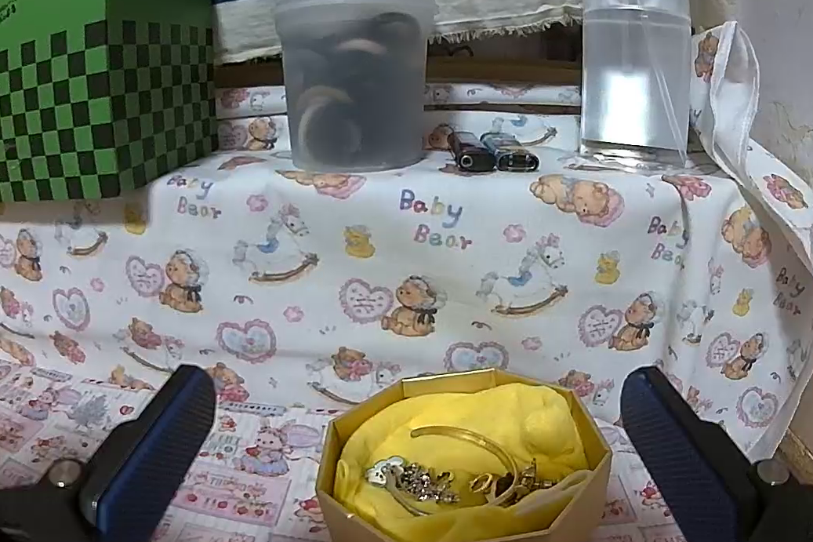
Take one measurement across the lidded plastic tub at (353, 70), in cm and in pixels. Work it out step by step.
Real size ≈ 7.8 cm
Edge pixels: (283, 73), (425, 73)
Apparent size = 425 - 283 = 142 px
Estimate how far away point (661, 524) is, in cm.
18.1
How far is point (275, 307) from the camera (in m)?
0.253
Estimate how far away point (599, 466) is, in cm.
15.8
